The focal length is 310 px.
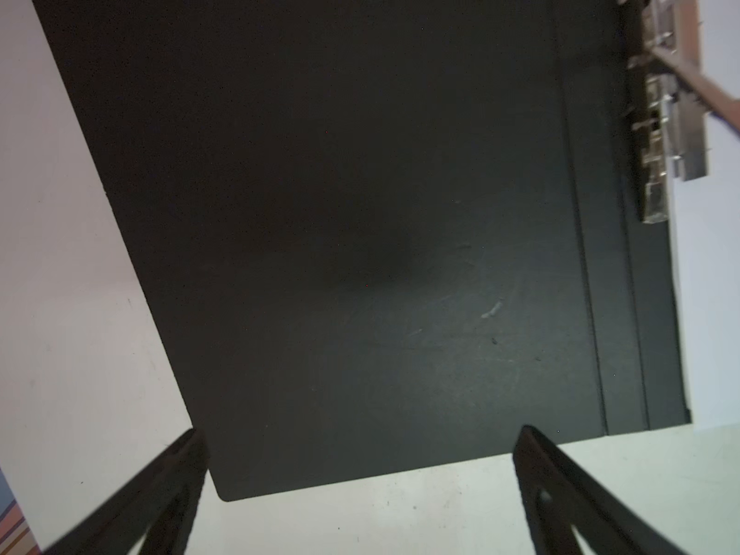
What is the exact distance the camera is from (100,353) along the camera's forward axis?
0.600ft

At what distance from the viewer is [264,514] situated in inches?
7.91

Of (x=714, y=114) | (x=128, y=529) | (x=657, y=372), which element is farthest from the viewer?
(x=657, y=372)

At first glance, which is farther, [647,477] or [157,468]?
[647,477]

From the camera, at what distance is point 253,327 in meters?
0.175

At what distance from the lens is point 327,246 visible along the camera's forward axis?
16.4 centimetres

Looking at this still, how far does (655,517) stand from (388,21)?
28.9 cm

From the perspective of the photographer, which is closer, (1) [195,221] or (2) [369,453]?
(1) [195,221]

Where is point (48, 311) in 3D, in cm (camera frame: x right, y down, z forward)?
(-19.6, 2.0, 17.9)

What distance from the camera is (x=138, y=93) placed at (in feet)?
0.499

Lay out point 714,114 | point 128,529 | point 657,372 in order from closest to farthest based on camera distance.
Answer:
point 128,529
point 714,114
point 657,372

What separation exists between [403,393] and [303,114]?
0.149m

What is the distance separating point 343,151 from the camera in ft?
0.506

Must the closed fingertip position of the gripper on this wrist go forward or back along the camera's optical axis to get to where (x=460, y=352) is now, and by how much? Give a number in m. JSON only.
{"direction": "forward", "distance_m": 0.078}

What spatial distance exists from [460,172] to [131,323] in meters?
0.202

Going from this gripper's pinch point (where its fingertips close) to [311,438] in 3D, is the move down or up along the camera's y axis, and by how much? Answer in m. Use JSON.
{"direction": "down", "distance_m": 0.041}

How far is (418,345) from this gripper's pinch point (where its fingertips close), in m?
0.086

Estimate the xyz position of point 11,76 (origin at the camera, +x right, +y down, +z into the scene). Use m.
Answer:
(-0.190, -0.100, 0.153)

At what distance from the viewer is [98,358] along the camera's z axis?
0.603ft

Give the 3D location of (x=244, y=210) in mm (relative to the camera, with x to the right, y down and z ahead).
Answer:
(-67, -34, 162)

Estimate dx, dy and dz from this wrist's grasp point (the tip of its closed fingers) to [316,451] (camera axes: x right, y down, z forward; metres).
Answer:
(-0.027, 0.049, 0.095)

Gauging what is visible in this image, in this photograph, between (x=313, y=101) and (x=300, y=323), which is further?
(x=300, y=323)

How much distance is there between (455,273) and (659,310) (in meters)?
0.103

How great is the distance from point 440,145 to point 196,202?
13.0cm

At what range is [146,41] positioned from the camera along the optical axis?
0.147 m

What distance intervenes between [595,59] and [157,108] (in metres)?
0.211

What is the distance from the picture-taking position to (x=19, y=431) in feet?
0.648
